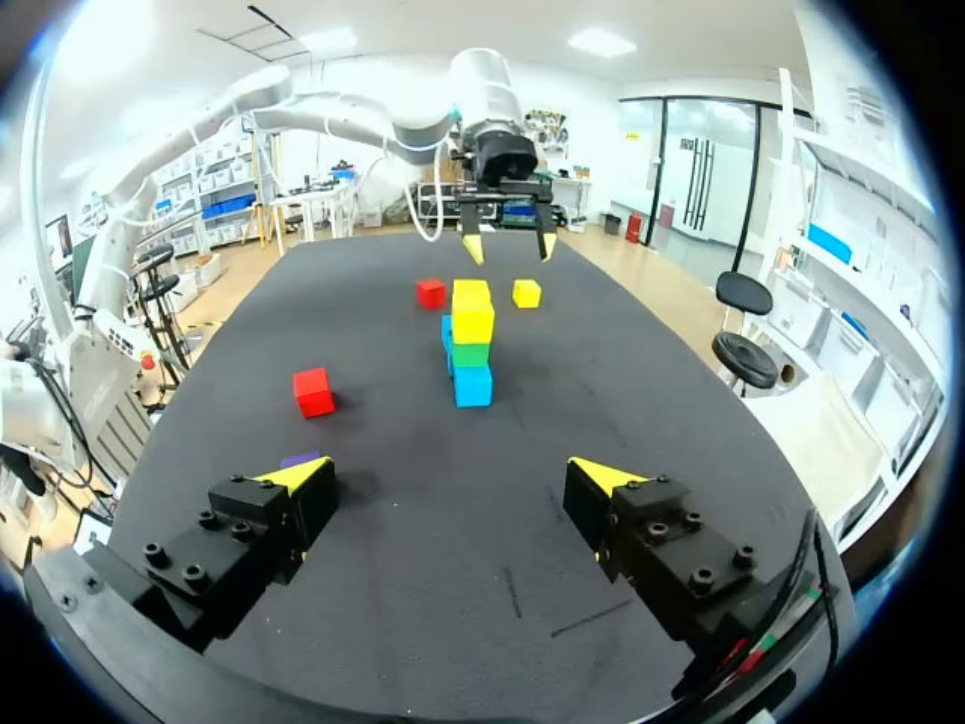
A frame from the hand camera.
Suppose the frame were flipped horizontally; would the red cube at pixel (312, 392) then be leftward of the blue cube at pixel (474, 380)? Format: JSON -> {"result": "no"}
Between the red cube at pixel (312, 392) and the blue cube at pixel (474, 380), which has the smaller pixel column number, counting from the image's left edge: the blue cube at pixel (474, 380) or the red cube at pixel (312, 392)? Format: JSON -> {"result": "the red cube"}
